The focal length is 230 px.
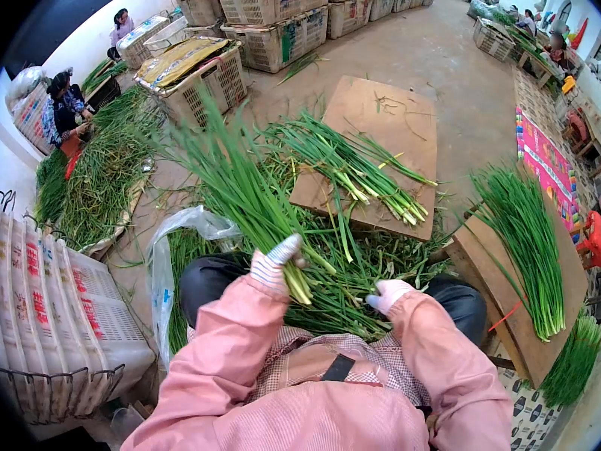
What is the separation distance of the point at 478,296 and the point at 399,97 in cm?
64.2

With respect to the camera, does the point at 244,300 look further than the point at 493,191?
No

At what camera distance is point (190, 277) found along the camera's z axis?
1.280 feet

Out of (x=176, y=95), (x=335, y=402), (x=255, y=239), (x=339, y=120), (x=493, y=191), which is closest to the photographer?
(x=335, y=402)

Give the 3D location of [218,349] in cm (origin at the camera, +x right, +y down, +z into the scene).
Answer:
(-12.2, 17.7, 28.4)

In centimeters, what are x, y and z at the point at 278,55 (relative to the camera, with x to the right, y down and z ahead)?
(-15.5, -100.1, 109.6)

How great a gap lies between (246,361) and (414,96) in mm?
887

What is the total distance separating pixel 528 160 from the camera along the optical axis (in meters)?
0.900

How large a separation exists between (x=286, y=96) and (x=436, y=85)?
0.994m

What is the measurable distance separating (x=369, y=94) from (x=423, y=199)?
396mm

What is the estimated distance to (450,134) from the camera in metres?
0.993

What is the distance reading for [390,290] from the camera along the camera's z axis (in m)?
0.393

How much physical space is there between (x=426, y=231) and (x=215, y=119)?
1087 millimetres

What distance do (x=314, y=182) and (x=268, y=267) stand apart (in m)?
0.289

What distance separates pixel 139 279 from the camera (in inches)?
34.73

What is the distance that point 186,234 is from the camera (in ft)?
2.524

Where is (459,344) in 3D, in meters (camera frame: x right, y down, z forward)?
(0.238, 0.183, 0.256)

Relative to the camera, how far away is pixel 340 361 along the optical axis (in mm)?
337

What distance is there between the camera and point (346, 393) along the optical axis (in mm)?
236

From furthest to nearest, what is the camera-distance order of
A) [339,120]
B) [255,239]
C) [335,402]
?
1. [339,120]
2. [255,239]
3. [335,402]

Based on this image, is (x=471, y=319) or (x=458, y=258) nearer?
(x=471, y=319)

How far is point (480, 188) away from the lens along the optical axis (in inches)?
17.41

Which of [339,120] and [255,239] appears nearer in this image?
[255,239]
